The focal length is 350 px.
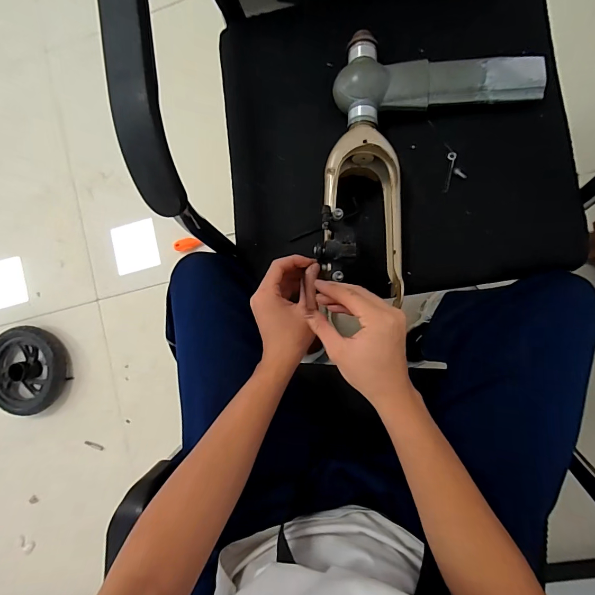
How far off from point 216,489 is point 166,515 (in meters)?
0.045

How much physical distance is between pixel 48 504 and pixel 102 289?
0.696m

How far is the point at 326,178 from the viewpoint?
0.455 meters

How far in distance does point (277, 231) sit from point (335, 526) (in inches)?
15.20

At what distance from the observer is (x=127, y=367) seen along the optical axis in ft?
3.647

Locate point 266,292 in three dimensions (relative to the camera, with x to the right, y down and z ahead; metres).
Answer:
(-0.033, -0.006, 0.395)

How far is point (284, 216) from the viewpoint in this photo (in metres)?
0.534

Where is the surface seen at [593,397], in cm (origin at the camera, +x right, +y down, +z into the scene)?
(73.8, 24.8, 83.1)

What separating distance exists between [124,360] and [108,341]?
0.250 feet

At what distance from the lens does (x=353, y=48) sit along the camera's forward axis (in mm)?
474

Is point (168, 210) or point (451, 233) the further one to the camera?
point (451, 233)

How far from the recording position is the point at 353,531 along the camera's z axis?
0.373 m

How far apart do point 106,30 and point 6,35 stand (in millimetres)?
1642

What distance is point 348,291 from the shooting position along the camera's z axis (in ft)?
1.127

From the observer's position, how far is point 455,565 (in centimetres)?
29.5

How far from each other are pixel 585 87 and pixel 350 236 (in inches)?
36.84

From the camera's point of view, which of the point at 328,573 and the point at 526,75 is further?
the point at 526,75

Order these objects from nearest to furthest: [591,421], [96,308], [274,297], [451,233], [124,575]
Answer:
[124,575], [274,297], [451,233], [591,421], [96,308]

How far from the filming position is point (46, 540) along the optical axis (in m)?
1.149

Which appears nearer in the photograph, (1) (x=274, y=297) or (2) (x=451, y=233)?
(1) (x=274, y=297)

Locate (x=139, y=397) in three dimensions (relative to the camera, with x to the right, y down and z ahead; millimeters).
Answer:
(-488, 311, 1122)

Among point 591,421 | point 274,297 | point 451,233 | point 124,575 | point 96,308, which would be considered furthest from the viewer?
point 96,308

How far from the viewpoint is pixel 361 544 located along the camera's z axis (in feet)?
1.164
